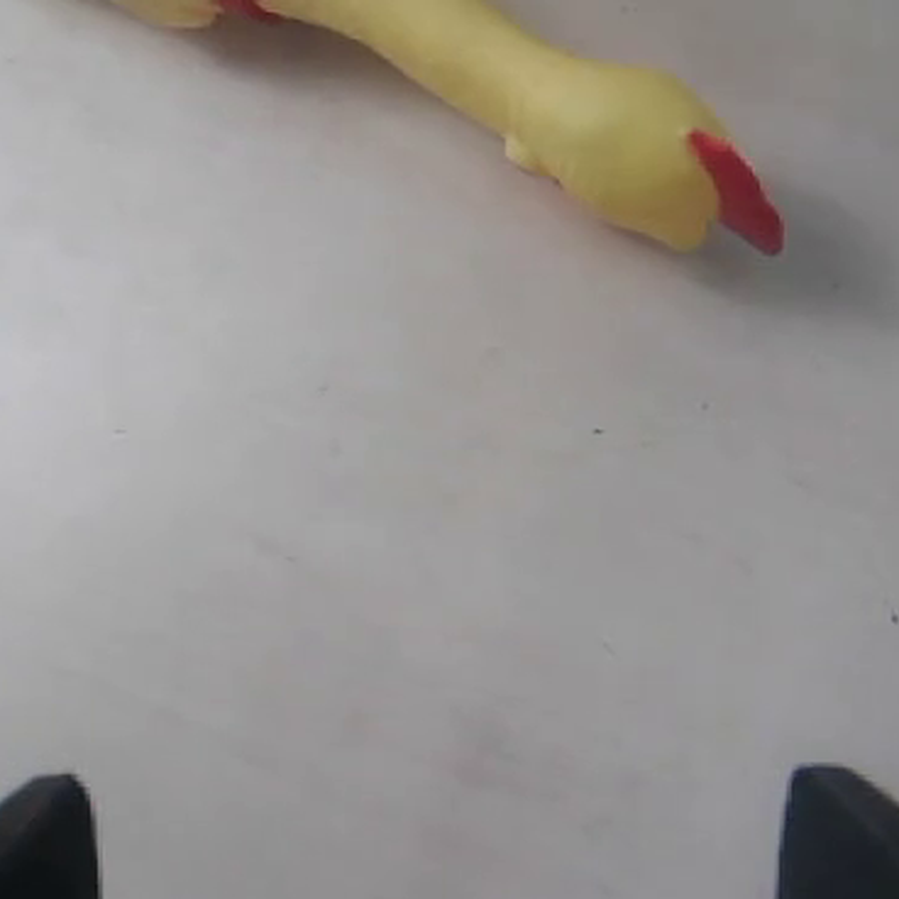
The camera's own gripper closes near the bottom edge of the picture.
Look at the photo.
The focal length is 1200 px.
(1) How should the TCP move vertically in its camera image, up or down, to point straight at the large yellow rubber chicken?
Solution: up
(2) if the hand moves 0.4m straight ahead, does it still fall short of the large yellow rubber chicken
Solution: no
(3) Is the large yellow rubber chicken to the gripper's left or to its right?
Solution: right
